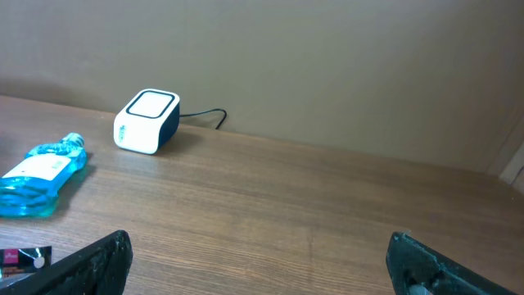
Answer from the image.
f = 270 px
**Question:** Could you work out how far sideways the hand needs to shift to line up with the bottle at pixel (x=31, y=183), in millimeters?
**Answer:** left: 284 millimeters

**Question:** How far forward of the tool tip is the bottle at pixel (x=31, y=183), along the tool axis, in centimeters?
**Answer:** ~20 centimeters

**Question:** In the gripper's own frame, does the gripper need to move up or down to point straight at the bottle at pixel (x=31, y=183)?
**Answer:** down

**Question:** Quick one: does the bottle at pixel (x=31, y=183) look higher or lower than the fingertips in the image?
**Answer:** higher

